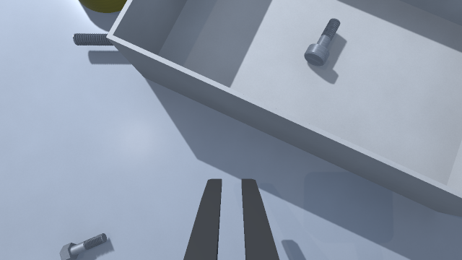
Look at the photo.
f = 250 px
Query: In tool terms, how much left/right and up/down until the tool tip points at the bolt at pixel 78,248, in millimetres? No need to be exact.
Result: Jog 94 millimetres to the left and 50 millimetres down.
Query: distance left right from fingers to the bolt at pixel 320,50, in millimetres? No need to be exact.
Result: 57 millimetres to the right or so.
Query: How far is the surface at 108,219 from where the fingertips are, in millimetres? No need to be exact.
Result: About 92 millimetres from the surface at 108,219.
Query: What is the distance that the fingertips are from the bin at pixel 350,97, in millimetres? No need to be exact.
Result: Something like 105 millimetres.
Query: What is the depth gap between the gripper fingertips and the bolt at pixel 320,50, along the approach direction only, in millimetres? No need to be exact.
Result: The bolt at pixel 320,50 is 58 millimetres ahead.
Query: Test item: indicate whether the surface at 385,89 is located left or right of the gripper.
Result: Should be right.
